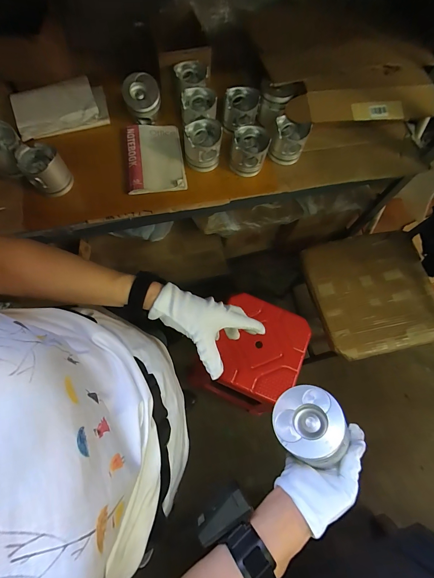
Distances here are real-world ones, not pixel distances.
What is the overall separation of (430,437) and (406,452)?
12.1 centimetres

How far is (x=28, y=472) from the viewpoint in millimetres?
157

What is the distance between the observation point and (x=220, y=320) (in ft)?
1.278

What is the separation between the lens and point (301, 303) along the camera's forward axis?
1329 millimetres

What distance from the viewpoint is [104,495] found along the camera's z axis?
0.623 feet

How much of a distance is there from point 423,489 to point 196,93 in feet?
5.173

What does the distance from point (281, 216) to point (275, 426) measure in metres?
0.760

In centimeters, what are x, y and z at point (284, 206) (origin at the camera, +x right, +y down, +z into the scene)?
(23.0, -28.4, 97.5)

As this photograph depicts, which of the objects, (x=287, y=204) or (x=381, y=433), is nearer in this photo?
(x=287, y=204)

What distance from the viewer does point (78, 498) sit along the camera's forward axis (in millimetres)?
172

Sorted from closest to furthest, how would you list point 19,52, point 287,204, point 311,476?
point 311,476 < point 19,52 < point 287,204

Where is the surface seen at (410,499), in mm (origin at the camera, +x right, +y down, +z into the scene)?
(737, 806, 1085)

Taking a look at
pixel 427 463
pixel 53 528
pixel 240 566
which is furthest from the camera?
pixel 427 463

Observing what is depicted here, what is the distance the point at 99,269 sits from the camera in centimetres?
35.7

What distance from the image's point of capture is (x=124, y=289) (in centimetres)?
36.5

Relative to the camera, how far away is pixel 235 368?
0.819m

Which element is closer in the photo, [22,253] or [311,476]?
[22,253]

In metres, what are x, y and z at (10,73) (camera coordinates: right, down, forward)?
(-0.488, -0.510, 0.665)

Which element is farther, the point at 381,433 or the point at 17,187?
the point at 381,433

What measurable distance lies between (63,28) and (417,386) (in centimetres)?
181.5

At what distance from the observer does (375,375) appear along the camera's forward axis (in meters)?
1.317

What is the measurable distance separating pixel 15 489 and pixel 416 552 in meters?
1.168

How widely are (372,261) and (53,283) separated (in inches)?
36.25
